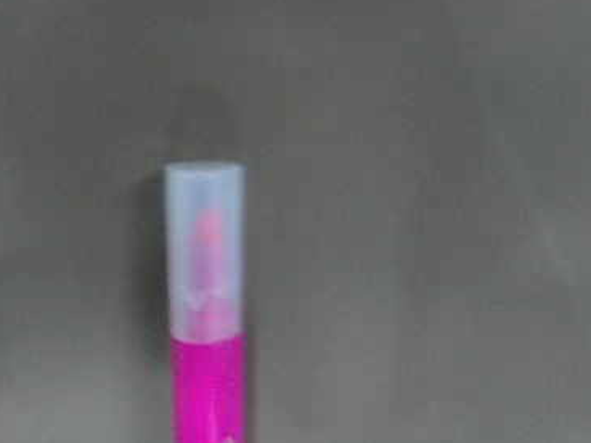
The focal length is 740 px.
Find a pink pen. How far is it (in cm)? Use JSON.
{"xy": [204, 190], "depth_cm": 15.1}
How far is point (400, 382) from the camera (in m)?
0.17
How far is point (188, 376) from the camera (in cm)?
16.2
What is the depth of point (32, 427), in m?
0.18
